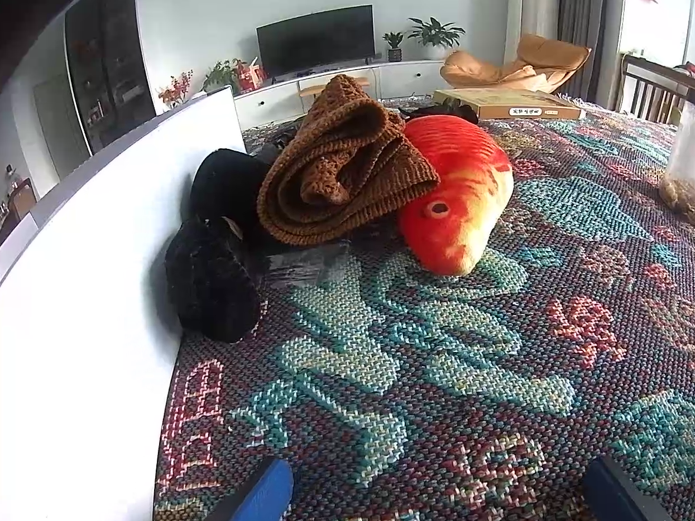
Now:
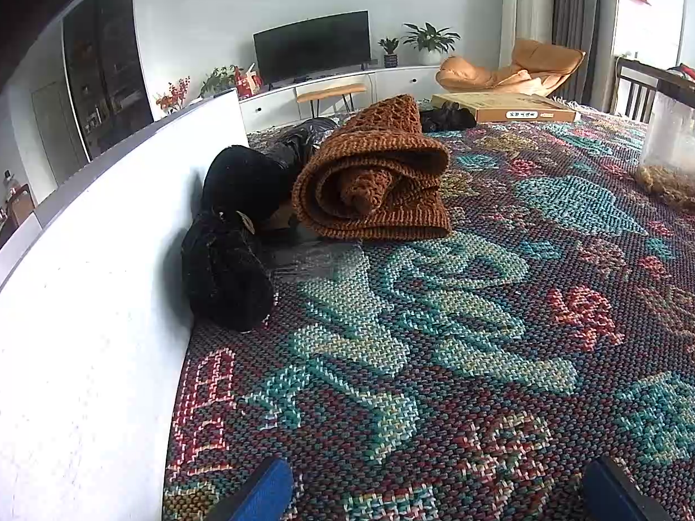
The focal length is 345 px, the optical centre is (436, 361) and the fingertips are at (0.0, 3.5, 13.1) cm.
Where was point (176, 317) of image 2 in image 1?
[165, 326]
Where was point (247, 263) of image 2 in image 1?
[227, 274]
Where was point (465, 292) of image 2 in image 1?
[460, 303]
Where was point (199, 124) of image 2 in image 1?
[193, 121]
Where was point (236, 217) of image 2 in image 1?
[222, 224]
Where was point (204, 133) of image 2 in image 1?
[197, 131]
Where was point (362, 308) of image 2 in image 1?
[352, 320]
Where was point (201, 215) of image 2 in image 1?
[187, 222]
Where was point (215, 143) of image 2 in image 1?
[207, 143]
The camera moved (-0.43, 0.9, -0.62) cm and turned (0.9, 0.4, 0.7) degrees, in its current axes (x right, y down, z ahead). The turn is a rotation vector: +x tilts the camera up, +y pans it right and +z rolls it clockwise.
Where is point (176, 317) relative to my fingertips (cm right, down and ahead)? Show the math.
Match in image 1: (165, 326)
Lens distortion: too large to triangulate
Estimated depth ≈ 13.7 cm
Right of the camera ≈ -13.2 cm
Down from the camera ≈ -2.2 cm
Offset = (right, down, depth) - fingertips = (-13.2, -2.2, 13.7) - (0.0, 3.5, 13.1) = (-13.2, -5.7, 0.6) cm
If I closed now, would that point be between the fingertips? no
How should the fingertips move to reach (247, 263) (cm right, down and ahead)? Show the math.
Match in image 1: (227, 274)
Lens distortion: too large to triangulate
Estimated depth ≈ 13.8 cm
Right of the camera ≈ -8.8 cm
Down from the camera ≈ -4.6 cm
Offset = (right, down, depth) - fingertips = (-8.8, -4.6, 13.8) - (0.0, 3.5, 13.1) = (-8.8, -8.1, 0.7) cm
If I closed now, would that point be between the fingertips? no
